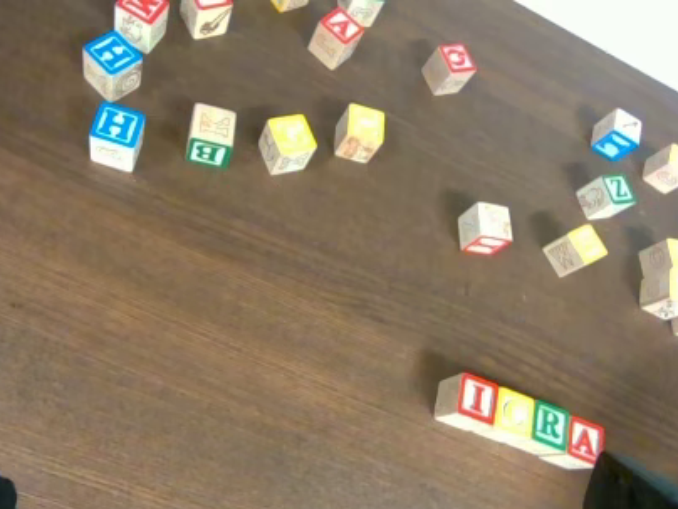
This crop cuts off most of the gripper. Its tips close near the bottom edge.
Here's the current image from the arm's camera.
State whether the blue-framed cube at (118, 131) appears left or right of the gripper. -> Left
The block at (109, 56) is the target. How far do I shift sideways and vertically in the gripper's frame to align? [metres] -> Left 0.12 m, up 0.06 m
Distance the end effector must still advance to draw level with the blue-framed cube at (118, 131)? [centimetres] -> Around 30 cm
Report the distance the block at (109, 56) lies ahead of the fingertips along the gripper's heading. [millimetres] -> Around 344 mm
